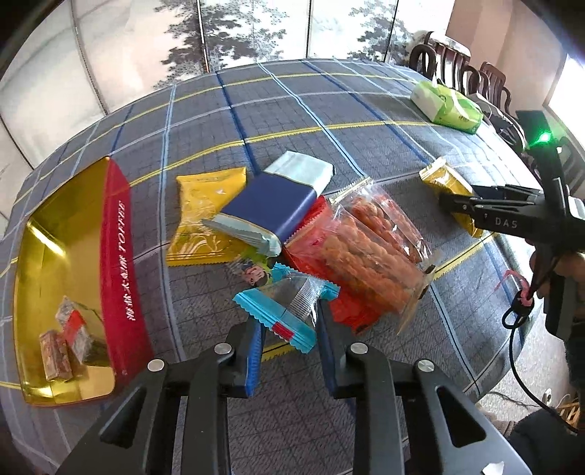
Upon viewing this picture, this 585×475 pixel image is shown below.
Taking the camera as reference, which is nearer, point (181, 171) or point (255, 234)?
point (255, 234)

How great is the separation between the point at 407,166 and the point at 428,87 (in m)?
0.23

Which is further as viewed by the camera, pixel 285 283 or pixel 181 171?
pixel 181 171

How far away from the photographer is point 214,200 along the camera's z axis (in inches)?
7.00

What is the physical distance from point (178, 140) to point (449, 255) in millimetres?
346

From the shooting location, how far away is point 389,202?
18.1cm

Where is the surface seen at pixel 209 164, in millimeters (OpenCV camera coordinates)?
(-89, -92, 222)

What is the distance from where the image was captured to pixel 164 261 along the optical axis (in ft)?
0.56

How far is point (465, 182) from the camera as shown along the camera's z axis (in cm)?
20.2

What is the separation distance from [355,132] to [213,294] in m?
0.26

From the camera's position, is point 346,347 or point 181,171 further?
point 181,171

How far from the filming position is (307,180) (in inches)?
7.24

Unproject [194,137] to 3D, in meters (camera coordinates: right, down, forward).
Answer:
(-0.128, -0.146, 0.250)

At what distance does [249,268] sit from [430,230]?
0.566 feet

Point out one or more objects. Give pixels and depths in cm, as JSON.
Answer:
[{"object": "yellow packet", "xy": [197, 218], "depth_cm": 17.0}, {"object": "small blue-edged snack packet", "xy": [288, 311], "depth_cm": 9.7}]

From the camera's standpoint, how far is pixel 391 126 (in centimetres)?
27.5

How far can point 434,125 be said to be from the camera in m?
0.30

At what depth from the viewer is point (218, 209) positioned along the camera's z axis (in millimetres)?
175
